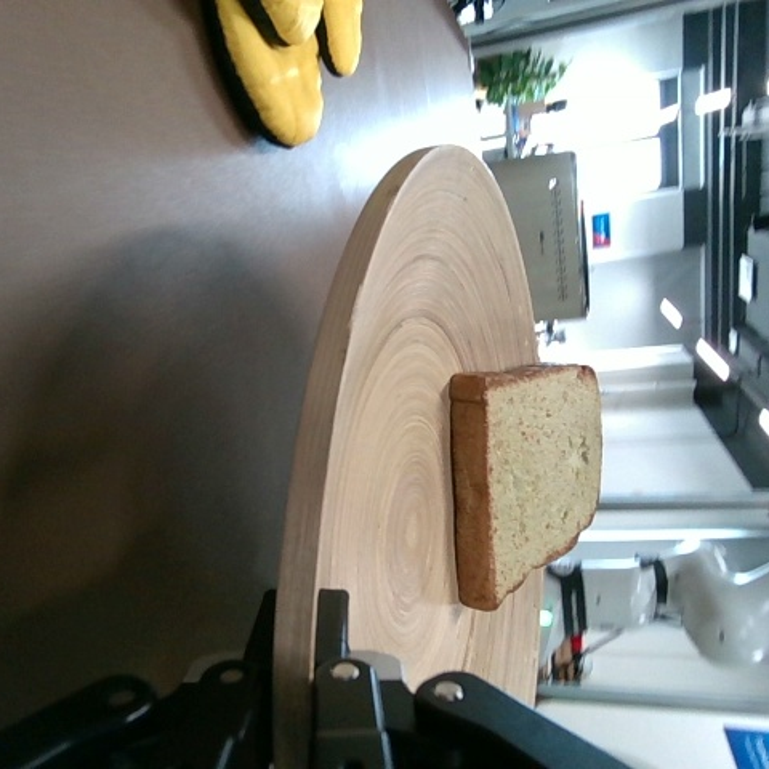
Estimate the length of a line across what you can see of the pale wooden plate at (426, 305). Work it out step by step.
Physical span: about 19.3 cm
Edges: (405, 668), (431, 149)
Span in pixels = sqrt((431 - 405)^2 + (668 - 149)^2) = 520 px
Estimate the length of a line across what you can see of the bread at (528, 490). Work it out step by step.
Physical span: about 10.3 cm
Edges: (523, 367), (532, 568)
Span in pixels = sqrt((532 - 523)^2 + (568 - 367)^2) = 201 px
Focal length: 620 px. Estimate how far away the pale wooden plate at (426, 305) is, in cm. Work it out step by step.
Distance from the camera = focal length * physical span / span in pixels = 620 * 19.3 / 520 = 23.0 cm
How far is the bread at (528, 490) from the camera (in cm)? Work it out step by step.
Distance from the camera = focal length * physical span / span in pixels = 620 * 10.3 / 201 = 31.8 cm
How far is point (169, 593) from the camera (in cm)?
19.4
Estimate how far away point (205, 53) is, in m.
0.238
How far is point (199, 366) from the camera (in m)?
0.221
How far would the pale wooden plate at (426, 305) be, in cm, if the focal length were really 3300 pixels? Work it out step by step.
Distance from the camera = focal length * physical span / span in pixels = 3300 * 19.3 / 520 = 122.5 cm
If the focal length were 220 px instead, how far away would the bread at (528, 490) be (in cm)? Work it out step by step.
Distance from the camera = focal length * physical span / span in pixels = 220 * 10.3 / 201 = 11.3 cm
